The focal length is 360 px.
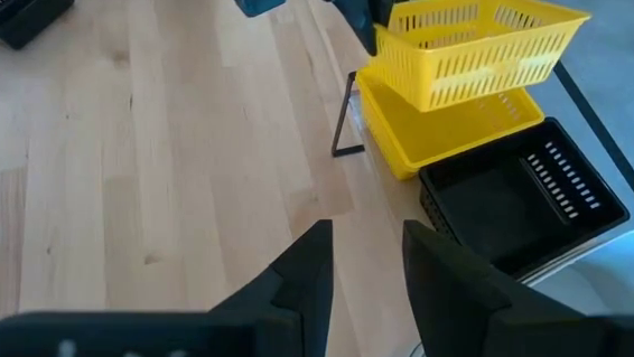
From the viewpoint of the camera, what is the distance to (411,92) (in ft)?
0.952

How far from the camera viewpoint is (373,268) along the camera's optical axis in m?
0.487

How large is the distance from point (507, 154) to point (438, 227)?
0.400 feet

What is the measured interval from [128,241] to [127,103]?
8.52 inches

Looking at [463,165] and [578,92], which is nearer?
[463,165]

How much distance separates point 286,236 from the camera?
49.4 centimetres

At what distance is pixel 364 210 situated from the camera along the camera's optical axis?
52.0 centimetres

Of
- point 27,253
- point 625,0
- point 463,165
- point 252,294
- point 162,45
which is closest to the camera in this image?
point 252,294

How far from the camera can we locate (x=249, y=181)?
521 mm

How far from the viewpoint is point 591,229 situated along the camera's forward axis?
0.336 m

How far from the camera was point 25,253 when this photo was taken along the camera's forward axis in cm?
45.7

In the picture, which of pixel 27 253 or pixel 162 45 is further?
pixel 162 45

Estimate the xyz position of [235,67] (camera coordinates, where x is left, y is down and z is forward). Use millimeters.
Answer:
(133, -183, 602)

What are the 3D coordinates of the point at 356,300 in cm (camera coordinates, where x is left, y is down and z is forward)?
(-5.2, 15.8, 46.8)

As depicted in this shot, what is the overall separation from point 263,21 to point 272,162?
28.0 centimetres

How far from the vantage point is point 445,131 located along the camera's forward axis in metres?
0.391

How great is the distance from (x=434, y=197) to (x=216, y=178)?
32.2 cm

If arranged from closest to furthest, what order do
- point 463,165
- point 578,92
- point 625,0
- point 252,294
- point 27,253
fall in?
point 252,294, point 463,165, point 27,253, point 578,92, point 625,0

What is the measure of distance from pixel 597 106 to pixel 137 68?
2039mm

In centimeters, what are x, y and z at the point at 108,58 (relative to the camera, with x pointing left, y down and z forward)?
(33.4, -19.2, 58.6)

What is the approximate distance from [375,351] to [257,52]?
49.5cm

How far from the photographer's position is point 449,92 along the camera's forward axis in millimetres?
282

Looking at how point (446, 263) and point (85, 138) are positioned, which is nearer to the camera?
point (446, 263)
